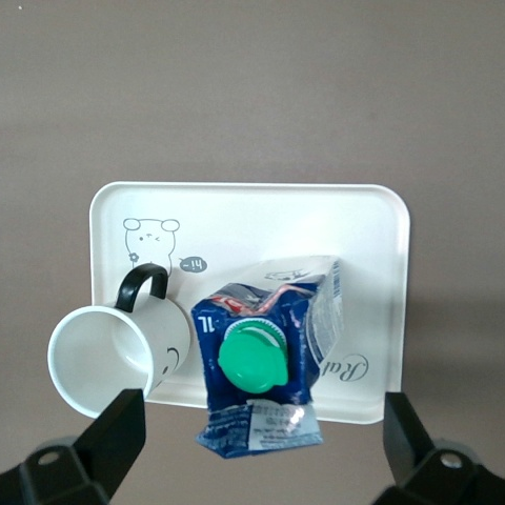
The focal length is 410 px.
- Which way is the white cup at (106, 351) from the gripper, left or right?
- I'm going with left.
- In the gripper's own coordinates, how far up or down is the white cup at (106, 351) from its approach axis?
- You'd move 5.9 centimeters down.
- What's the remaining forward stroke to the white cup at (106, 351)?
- 21.7 centimeters from the fingertips.
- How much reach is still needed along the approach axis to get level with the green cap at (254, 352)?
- 1.9 centimeters from the fingertips.
